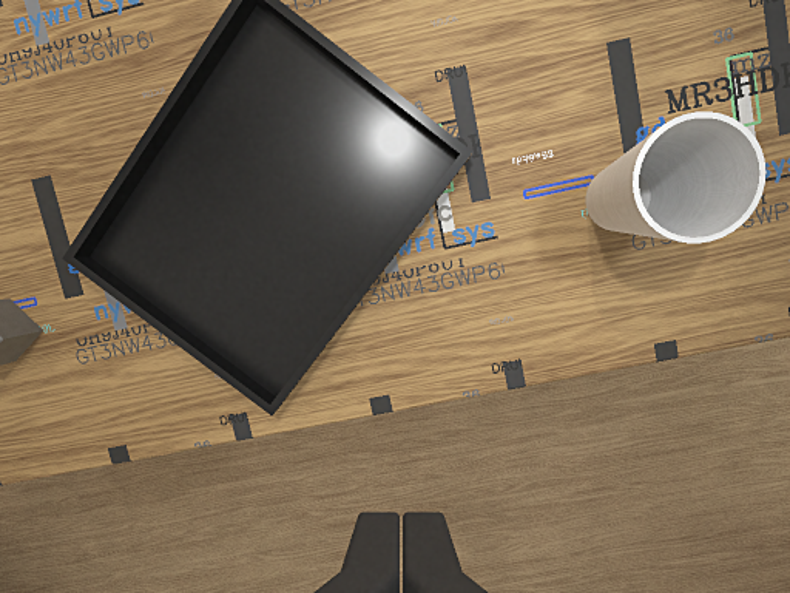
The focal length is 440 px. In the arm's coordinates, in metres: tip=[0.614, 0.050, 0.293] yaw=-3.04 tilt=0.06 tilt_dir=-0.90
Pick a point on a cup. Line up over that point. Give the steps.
Cup: pixel (682, 181)
Where the gripper would land: (411, 338)
Gap right in the image ≈ 0.175 m
Gap up in the image ≈ 0.110 m
Image right, in the arm's axes = (cos(yaw), sin(yaw)) = (cos(-3.04), sin(-3.04)) = (-0.995, -0.101)
Image up, in the arm's axes = (-sin(yaw), cos(yaw)) = (0.101, -0.995)
Move = gap right × image right + gap up × image up = 0.175 × (-0.995, -0.101) + 0.110 × (0.101, -0.995) = (-0.163, -0.127) m
New position = tip + move = (0.614, 0.050) + (-0.163, -0.127) = (0.451, -0.077) m
Length of the move = √((-0.163)² + (-0.127)²) = 0.207 m
Lined up before the move (within 0.02 m)? 0.207 ≥ 0.02, so no
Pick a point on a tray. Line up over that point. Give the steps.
Tray: pixel (264, 199)
Where the gripper would land: (411, 338)
Gap right in the image ≈ -0.109 m
Gap up in the image ≈ 0.106 m
Image right, in the arm's axes = (cos(yaw), sin(yaw)) = (cos(-3.04), sin(-3.04)) = (-0.995, -0.101)
Image up, in the arm's axes = (-sin(yaw), cos(yaw)) = (0.101, -0.995)
Move = gap right × image right + gap up × image up = -0.109 × (-0.995, -0.101) + 0.106 × (0.101, -0.995) = (0.119, -0.094) m
New position = tip + move = (0.614, 0.050) + (0.119, -0.094) = (0.733, -0.044) m
Length of the move = √(0.119² + (-0.094)²) = 0.152 m
Lined up before the move (within 0.02 m)? 0.152 ≥ 0.02, so no
